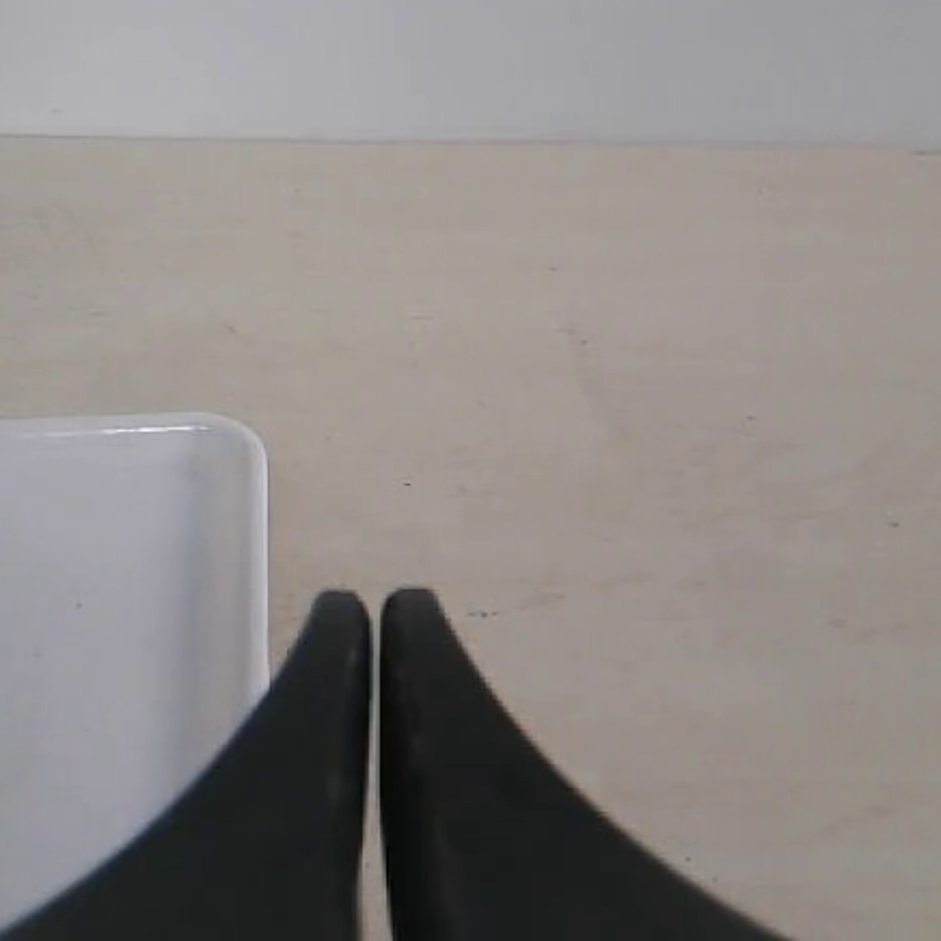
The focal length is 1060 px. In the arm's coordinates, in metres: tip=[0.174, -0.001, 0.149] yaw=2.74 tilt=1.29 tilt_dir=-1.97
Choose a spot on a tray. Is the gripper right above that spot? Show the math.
Tray: pixel (72, 642)
Going straight down, the gripper lands: below the picture
Error right in the picture: about -0.094 m
Error up in the picture: about 0.142 m
Picture right, in the arm's axes = (cos(yaw), sin(yaw)) = (cos(2.74), sin(2.74)) = (-0.920, 0.391)
Picture up, in the arm's axes = (-sin(yaw), cos(yaw)) = (-0.391, -0.920)
Move = error right * picture right + error up * picture up = -0.094 * (-0.920, 0.391) + 0.142 * (-0.391, -0.920) = (0.031, -0.167) m
Target = tip + move = (0.174, -0.001) + (0.031, -0.167) = (0.205, -0.168) m
Distance to move = sqrt(0.031^2 + (-0.167)^2) = 0.170 m
Lined up (within 0.02 m)? 0.170 >= 0.02, so no
